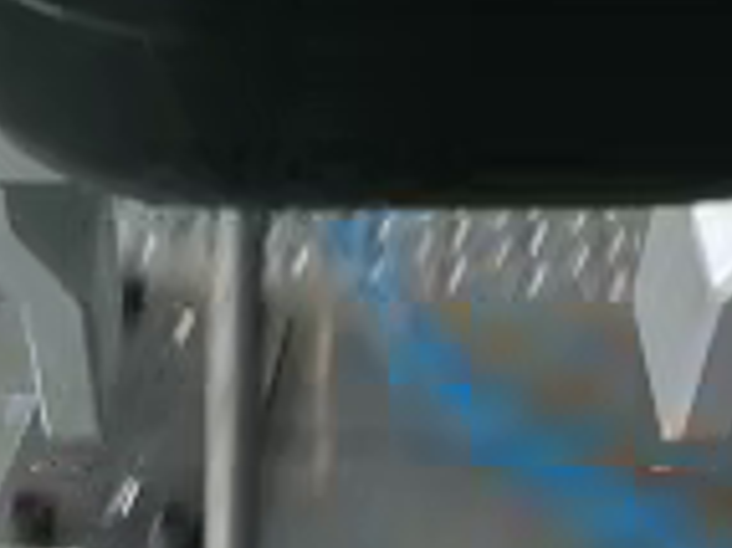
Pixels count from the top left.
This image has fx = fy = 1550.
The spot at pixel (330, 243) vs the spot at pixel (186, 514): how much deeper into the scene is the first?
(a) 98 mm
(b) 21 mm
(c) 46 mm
a
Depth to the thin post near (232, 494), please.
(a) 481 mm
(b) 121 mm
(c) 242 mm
c
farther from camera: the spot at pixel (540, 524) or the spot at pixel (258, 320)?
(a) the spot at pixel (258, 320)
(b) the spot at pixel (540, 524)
b
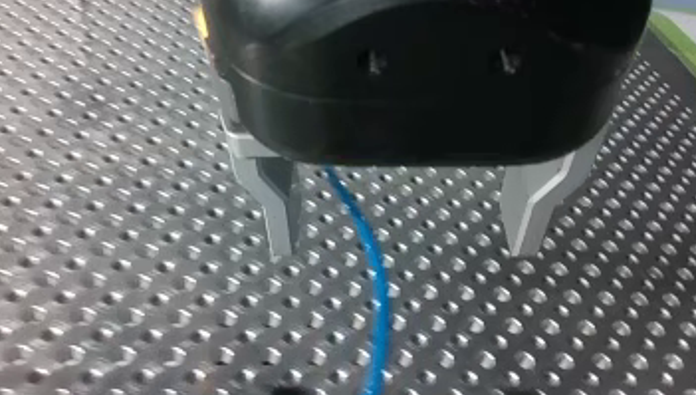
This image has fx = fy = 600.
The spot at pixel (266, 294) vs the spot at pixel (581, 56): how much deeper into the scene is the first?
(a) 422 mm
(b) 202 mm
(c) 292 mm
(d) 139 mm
b
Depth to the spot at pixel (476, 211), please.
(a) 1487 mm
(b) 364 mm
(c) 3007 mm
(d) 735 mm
b
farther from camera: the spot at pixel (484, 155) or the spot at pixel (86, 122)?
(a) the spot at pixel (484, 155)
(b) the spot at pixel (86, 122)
b
